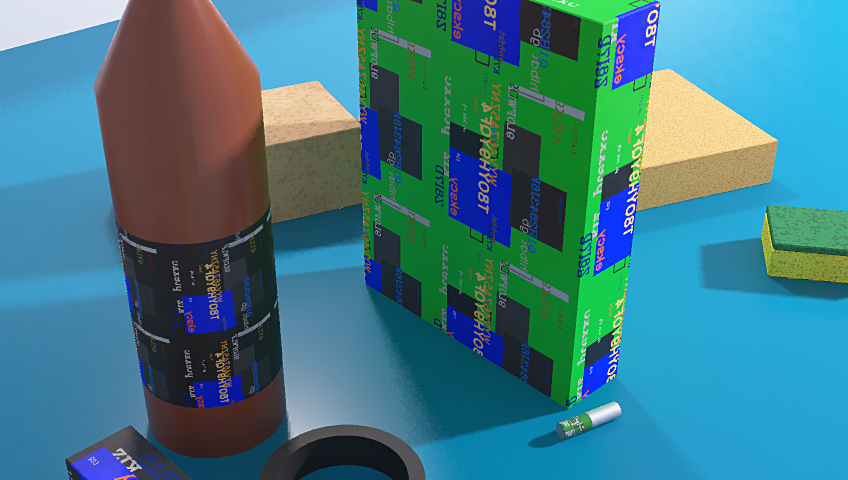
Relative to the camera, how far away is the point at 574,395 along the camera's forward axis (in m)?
0.73

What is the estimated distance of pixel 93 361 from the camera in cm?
76.9

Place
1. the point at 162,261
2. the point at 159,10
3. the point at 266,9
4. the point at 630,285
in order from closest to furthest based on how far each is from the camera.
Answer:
the point at 159,10
the point at 162,261
the point at 630,285
the point at 266,9

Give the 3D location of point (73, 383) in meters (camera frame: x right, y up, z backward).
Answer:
(-0.235, -0.096, -0.749)

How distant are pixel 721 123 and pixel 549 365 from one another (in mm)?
377

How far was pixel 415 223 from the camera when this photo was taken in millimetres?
776

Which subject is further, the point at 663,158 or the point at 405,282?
the point at 663,158

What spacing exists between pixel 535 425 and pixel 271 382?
17.0cm

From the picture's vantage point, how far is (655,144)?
3.153 ft

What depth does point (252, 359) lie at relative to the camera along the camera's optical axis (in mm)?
664

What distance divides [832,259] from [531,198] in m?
0.29

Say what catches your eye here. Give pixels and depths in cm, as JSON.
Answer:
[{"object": "battery", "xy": [588, 420], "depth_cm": 70.5}]

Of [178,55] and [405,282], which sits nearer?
[178,55]

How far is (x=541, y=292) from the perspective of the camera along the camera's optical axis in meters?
0.70

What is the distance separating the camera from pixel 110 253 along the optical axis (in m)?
0.89

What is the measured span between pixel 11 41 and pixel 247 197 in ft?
2.49

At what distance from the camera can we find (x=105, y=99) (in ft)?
1.89

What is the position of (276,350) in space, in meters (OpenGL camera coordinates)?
(-0.091, -0.068, -0.686)
